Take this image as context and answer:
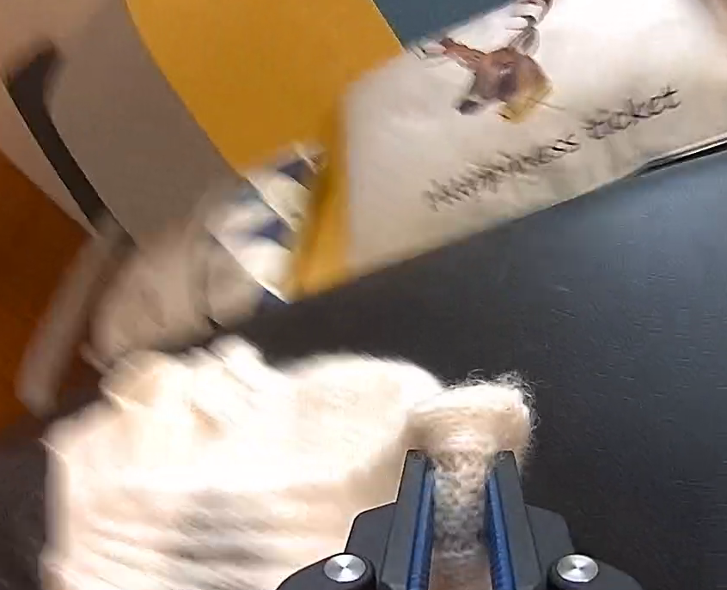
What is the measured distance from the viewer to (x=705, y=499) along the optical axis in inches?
3.96

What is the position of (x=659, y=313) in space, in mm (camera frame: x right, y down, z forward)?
(84, 5, 134)

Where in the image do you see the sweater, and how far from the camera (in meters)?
(469, 480), 0.108 meters

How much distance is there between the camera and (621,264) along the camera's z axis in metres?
0.150

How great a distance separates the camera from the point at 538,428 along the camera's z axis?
0.458ft

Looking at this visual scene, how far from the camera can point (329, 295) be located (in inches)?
8.96

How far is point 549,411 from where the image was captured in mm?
140

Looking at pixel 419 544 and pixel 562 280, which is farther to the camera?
pixel 562 280

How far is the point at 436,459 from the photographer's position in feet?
0.370

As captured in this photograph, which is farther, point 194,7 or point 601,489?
point 194,7

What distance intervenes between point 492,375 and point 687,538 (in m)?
0.077

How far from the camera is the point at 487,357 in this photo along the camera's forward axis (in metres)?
0.163

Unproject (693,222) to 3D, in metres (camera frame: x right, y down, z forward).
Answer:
(0.101, -0.024, 0.140)

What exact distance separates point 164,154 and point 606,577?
1.037m

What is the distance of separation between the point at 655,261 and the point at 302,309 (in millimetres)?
148

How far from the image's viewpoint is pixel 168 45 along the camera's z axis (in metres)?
0.737

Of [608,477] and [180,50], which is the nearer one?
[608,477]

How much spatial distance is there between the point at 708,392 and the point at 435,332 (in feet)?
0.307
